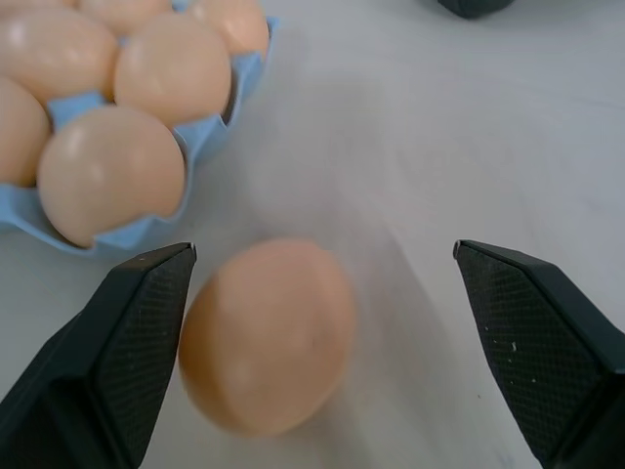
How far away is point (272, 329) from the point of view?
0.086 meters

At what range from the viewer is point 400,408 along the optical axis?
104 mm

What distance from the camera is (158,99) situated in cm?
13.4

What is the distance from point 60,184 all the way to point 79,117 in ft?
0.069

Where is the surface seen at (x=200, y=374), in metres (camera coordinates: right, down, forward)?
(-0.023, 0.031, 0.085)

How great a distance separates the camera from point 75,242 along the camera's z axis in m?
0.113

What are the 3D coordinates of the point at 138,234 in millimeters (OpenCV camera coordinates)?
(-48, 0, 110)

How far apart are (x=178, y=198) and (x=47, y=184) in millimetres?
36

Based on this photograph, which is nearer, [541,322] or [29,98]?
[541,322]

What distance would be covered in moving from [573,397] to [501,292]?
2.5 centimetres

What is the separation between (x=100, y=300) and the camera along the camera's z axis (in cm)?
6.6

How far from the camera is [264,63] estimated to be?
0.173 m

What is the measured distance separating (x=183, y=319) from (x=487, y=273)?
0.071 metres

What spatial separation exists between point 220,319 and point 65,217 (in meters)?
0.058

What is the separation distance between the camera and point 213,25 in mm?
155

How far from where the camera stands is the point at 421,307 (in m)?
0.123

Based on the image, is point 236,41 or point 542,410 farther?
point 236,41

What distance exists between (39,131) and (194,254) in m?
0.075

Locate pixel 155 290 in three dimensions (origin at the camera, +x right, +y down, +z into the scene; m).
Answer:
(-0.029, 0.011, 0.074)

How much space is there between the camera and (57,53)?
132mm

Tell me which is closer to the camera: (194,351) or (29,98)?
(194,351)
